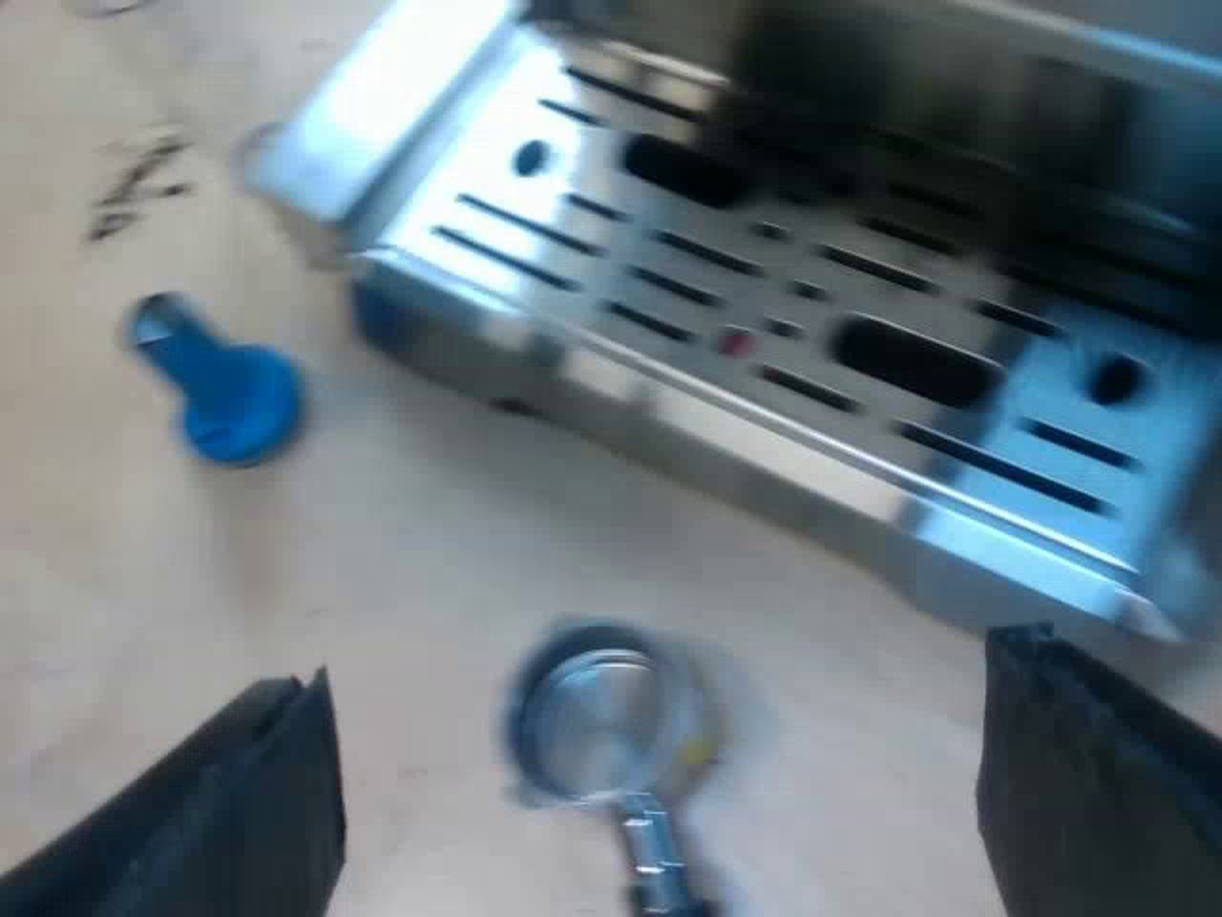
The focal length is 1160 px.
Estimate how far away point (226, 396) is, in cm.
44.9
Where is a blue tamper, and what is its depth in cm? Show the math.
Pixel: (239, 390)
Endpoints: (130, 336), (291, 435)
Size in pixels = sqrt((291 - 130)**2 + (435 - 336)**2) = 189 px
Real size ~ 7.1 cm
Depth = focal length * real size / size in pixels = 1160 * 7.1 / 189 = 43.6 cm
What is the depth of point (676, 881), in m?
0.345
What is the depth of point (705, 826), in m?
0.374
